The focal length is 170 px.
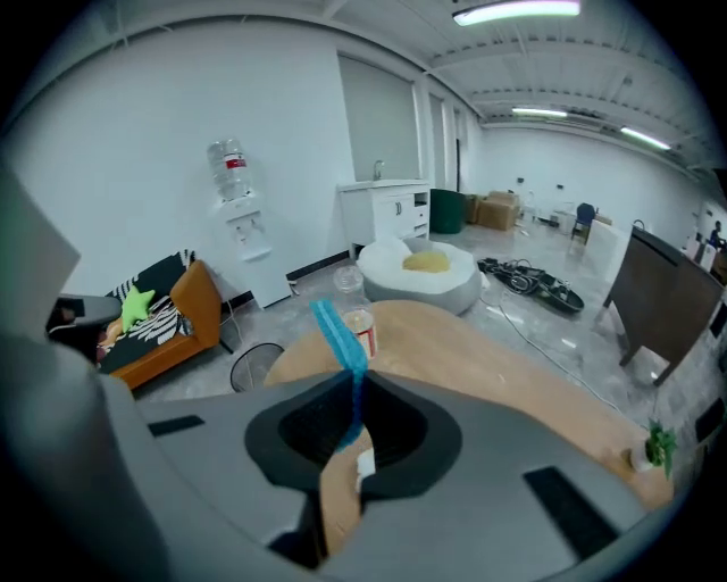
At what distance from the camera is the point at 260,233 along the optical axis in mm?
1086

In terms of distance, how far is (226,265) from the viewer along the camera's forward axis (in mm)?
1198

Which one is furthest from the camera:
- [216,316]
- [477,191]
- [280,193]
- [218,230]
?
[477,191]

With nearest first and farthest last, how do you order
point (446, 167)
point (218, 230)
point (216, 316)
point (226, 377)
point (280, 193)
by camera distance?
1. point (226, 377)
2. point (216, 316)
3. point (218, 230)
4. point (280, 193)
5. point (446, 167)

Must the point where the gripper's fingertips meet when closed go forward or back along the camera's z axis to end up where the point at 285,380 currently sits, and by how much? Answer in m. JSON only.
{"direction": "forward", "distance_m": 0.196}

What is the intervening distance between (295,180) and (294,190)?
0.092 m

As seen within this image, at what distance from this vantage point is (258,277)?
1.169m

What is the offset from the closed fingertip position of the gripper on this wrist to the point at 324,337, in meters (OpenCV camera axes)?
(-0.081, 0.068, 0.289)

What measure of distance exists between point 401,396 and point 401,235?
1822 millimetres

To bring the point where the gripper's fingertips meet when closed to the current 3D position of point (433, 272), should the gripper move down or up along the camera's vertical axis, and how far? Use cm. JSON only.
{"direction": "up", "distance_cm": 14.2}

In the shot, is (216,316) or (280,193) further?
(280,193)

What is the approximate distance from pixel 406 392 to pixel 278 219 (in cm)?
160.7

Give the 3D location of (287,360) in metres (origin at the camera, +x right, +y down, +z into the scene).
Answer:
(-0.162, 0.166, 0.345)

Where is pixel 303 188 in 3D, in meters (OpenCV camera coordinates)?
(-0.516, -0.891, 1.377)

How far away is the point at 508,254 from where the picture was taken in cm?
168.8

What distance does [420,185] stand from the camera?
1.669m

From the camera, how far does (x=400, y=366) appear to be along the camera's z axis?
0.307 metres

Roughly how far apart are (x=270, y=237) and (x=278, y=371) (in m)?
1.106

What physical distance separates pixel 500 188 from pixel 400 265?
4966 mm

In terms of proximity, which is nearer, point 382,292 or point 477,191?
point 382,292

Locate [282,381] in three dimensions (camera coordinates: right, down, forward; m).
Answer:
(-0.158, 0.191, 0.300)

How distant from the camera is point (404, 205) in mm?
1614

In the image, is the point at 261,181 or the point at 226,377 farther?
the point at 261,181

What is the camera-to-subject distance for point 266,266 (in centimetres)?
117.8

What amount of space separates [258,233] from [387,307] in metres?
1.100

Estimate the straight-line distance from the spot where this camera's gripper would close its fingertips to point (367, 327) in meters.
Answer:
0.160

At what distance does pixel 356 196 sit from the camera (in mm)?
1461
